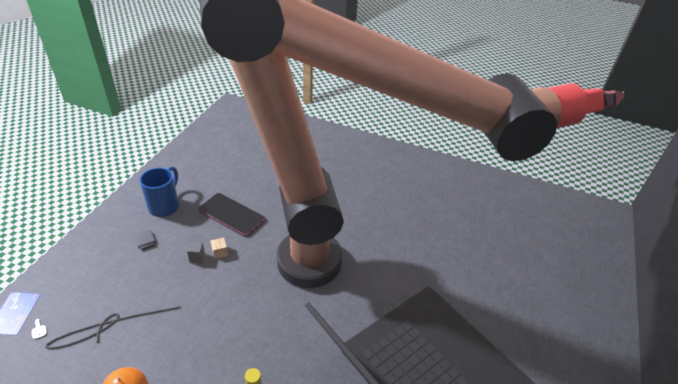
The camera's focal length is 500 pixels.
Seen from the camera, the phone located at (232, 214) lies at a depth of 1.111 metres.
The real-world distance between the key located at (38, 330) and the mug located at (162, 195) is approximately 0.337 metres.
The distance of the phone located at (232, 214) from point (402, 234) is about 0.379 metres.
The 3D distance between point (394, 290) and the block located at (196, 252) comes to 0.400 metres.
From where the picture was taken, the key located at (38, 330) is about 0.885 metres away.
